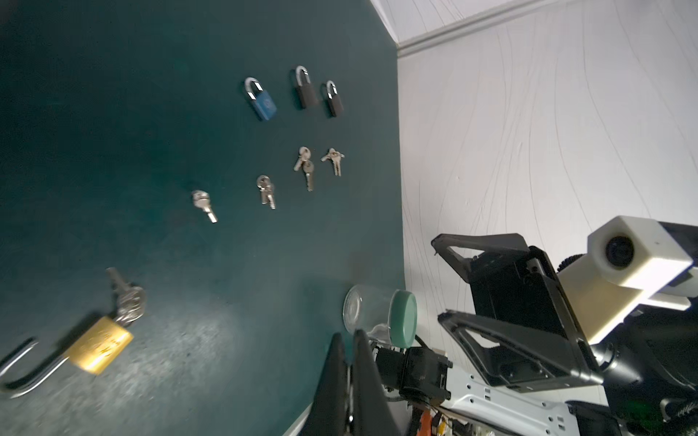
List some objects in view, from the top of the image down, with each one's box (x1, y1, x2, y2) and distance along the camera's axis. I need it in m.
- dark brown padlock: [296, 65, 318, 108]; 0.346 m
- blue padlock: [245, 77, 277, 121]; 0.274 m
- dark brown padlock: [326, 80, 344, 117]; 0.409 m
- silver key: [321, 148, 345, 177]; 0.418 m
- silver key: [302, 160, 314, 191]; 0.355 m
- silver key: [257, 175, 276, 210]; 0.285 m
- silver key: [192, 190, 217, 223]; 0.222 m
- silver key: [107, 267, 146, 327]; 0.174 m
- brass padlock: [0, 268, 145, 398]; 0.153 m
- clear jar: [343, 284, 417, 348]; 0.384 m

